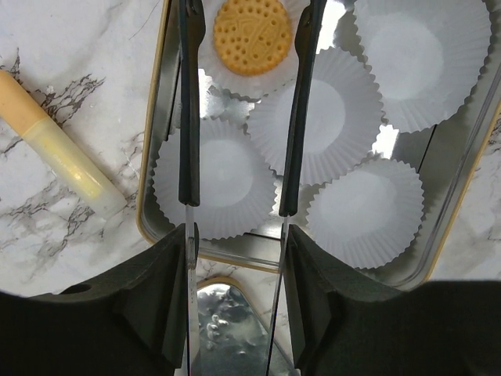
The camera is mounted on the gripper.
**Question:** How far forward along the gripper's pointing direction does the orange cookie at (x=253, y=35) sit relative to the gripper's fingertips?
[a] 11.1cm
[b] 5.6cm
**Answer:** [a] 11.1cm

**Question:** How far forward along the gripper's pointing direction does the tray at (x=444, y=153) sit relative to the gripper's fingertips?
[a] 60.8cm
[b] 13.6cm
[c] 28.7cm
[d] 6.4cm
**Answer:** [d] 6.4cm

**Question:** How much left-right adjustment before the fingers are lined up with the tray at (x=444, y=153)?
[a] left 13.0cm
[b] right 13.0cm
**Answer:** [b] right 13.0cm

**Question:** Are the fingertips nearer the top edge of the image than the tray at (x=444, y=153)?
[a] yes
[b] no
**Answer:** [b] no

